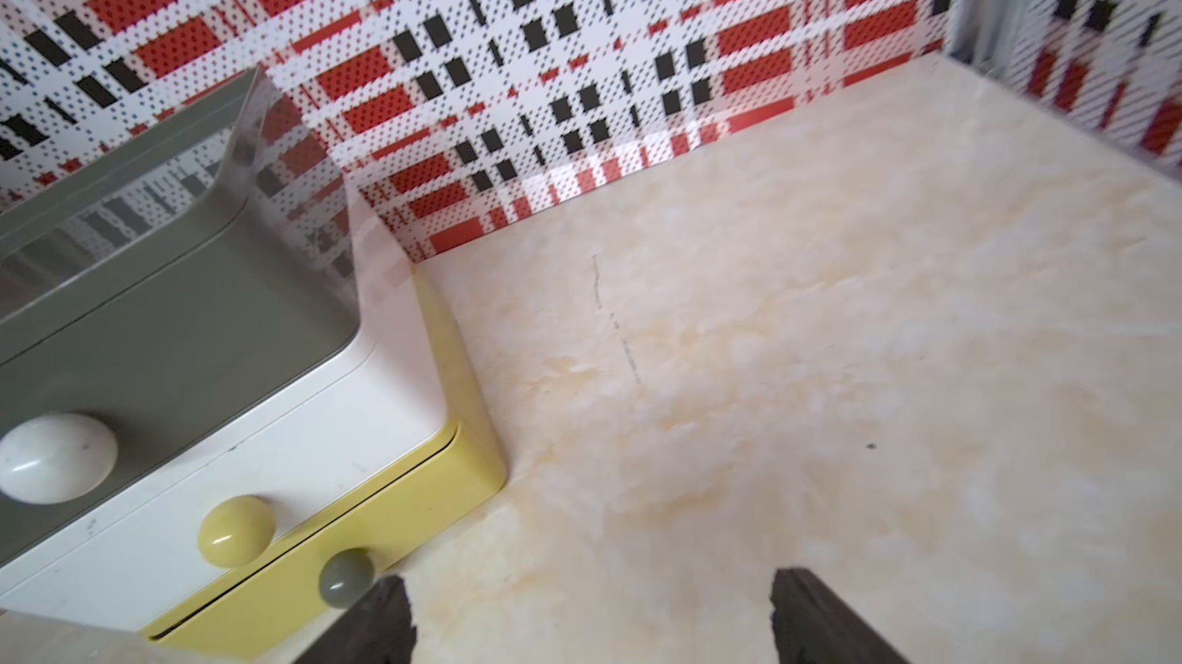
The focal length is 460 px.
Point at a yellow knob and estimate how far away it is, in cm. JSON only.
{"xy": [238, 529], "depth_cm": 20.4}
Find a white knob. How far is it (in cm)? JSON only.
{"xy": [53, 459], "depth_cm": 15.3}
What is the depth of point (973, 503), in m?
0.217
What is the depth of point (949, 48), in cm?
45.1
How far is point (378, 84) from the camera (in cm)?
42.7
